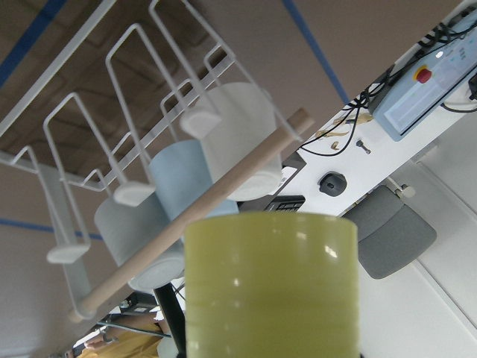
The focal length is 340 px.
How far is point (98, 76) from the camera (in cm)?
32.1
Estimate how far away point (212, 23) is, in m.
0.34
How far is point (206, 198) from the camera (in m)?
0.24
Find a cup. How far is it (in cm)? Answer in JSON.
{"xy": [272, 276], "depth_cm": 10.2}
